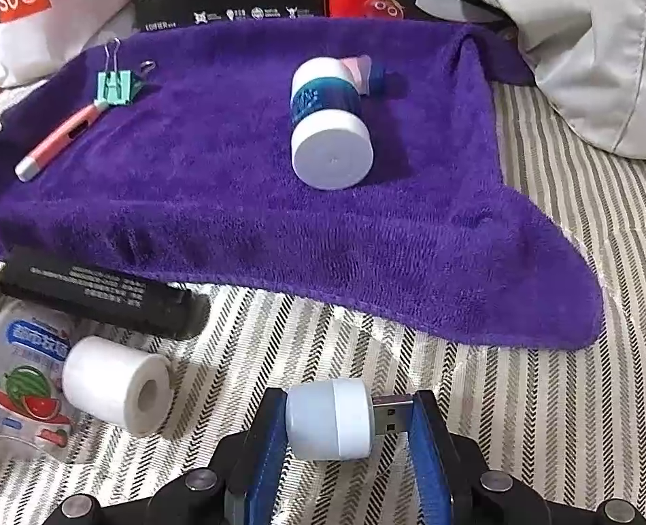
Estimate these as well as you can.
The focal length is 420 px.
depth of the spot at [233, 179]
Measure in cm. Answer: Approximately 20.4 cm
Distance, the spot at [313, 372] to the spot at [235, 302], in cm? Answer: Approximately 4.3 cm
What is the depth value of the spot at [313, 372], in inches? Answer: Approximately 5.6 in
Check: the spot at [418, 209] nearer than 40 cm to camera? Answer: Yep
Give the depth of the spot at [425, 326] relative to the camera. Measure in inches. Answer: Approximately 5.6 in
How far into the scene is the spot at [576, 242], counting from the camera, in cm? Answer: Approximately 17.0 cm
